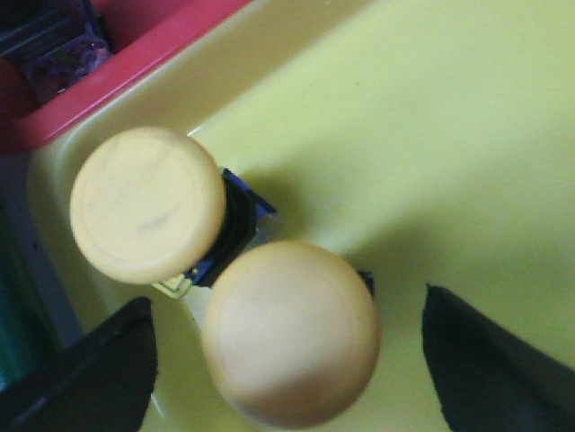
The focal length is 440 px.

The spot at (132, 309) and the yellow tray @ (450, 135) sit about 131 mm from each other.
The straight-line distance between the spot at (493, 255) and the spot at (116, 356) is 130 mm.
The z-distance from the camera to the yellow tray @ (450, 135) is 172 mm.
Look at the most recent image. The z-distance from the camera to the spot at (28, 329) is 120 mm.
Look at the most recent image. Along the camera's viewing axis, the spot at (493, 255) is 161 mm out.
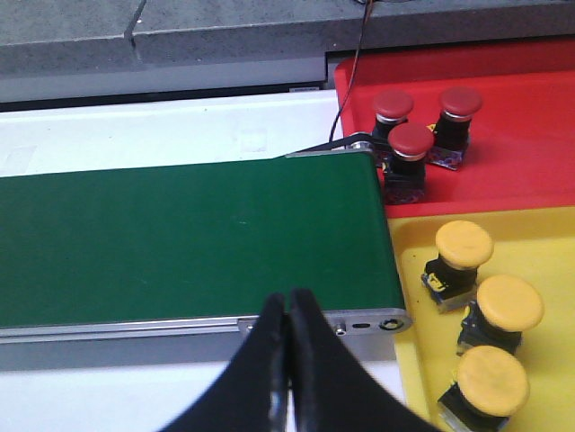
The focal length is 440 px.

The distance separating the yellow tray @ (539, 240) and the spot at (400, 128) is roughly 155 mm.
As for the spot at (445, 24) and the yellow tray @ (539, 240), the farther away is the spot at (445, 24).
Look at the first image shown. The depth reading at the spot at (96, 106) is 166 mm.
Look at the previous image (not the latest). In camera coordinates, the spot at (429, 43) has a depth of 181 mm.
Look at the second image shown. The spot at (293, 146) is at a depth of 501 mm.
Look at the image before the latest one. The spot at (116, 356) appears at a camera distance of 91 mm.
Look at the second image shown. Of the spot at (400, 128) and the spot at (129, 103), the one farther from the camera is the spot at (129, 103).
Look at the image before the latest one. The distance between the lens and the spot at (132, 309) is 104 mm.
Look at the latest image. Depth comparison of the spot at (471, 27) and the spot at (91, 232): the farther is the spot at (471, 27).
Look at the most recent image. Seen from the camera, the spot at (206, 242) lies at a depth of 335 mm.
